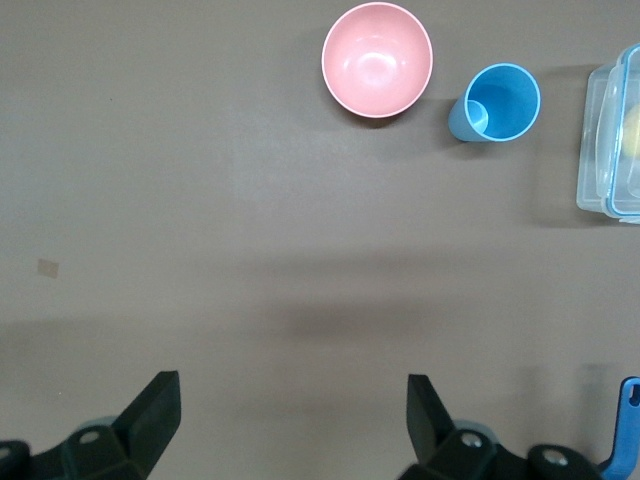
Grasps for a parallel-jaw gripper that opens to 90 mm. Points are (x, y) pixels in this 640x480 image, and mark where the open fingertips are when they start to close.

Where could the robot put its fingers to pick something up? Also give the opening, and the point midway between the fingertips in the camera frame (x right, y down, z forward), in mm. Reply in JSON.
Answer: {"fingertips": [[451, 96], [507, 146]], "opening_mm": 90, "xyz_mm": [187, -143, 458]}

